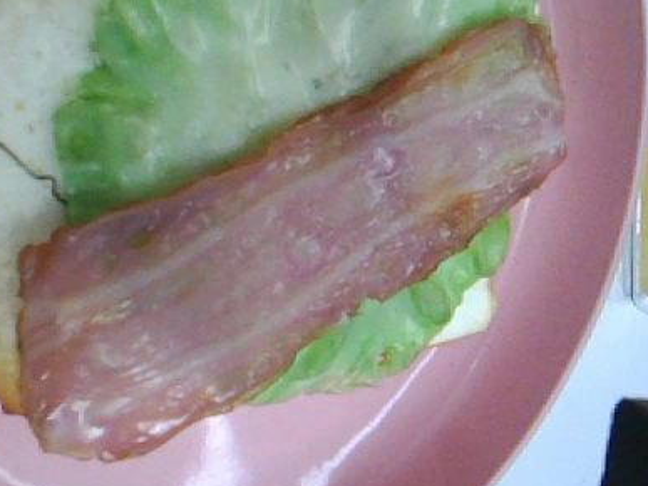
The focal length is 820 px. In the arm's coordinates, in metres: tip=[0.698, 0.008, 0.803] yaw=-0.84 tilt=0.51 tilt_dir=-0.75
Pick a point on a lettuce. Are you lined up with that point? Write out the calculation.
Lettuce: pixel (262, 0)
Going straight down, the gripper lands at: (169, 362)
Gap right in the picture ≈ 0.023 m
Gap up in the picture ≈ 0.063 m
Picture right, in the arm's axes = (cos(yaw), sin(yaw)) = (cos(-0.84), sin(-0.84)) = (0.667, -0.745)
Picture up, in the arm's axes = (-sin(yaw), cos(yaw)) = (0.745, 0.667)
Move = gap right × picture right + gap up × picture up = 0.023 × (0.667, -0.745) + 0.063 × (0.745, 0.667) = (0.062, 0.025) m
Goal = tip + move = (0.698, 0.008) + (0.062, 0.025) = (0.760, 0.033) m
Distance to move = √(0.062² + 0.025²) = 0.067 m
Lined up (within 0.02 m)? 0.067 ≥ 0.02, so no
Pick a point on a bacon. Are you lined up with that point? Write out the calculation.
Bacon: pixel (168, 307)
Going straight down, the gripper lands at: (169, 362)
Gap right in the picture ≈ -0.001 m
Gap up in the picture ≈ 0.010 m
Picture right, in the arm's axes = (cos(yaw), sin(yaw)) = (cos(-0.84), sin(-0.84)) = (0.667, -0.745)
Picture up, in the arm's axes = (-sin(yaw), cos(yaw)) = (0.745, 0.667)
Move = gap right × picture right + gap up × picture up = -0.001 × (0.667, -0.745) + 0.010 × (0.745, 0.667) = (0.007, 0.007) m
Goal = tip + move = (0.698, 0.008) + (0.007, 0.007) = (0.705, 0.015) m
Distance to move = √(0.007² + 0.007²) = 0.010 m
Lined up (within 0.02 m)? 0.010 < 0.02, so yes
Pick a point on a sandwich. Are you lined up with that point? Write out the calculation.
Sandwich: pixel (138, 46)
Going straight down, the gripper lands at: (169, 362)
Gap right in the picture ≈ -0.002 m
Gap up in the picture ≈ 0.055 m
Picture right, in the arm's axes = (cos(yaw), sin(yaw)) = (cos(-0.84), sin(-0.84)) = (0.667, -0.745)
Picture up, in the arm's axes = (-sin(yaw), cos(yaw)) = (0.745, 0.667)
Move = gap right × picture right + gap up × picture up = -0.002 × (0.667, -0.745) + 0.055 × (0.745, 0.667) = (0.040, 0.038) m
Goal = tip + move = (0.698, 0.008) + (0.040, 0.038) = (0.738, 0.046) m
Distance to move = √(0.040² + 0.038²) = 0.055 m
Lined up (within 0.02 m)? 0.055 ≥ 0.02, so no
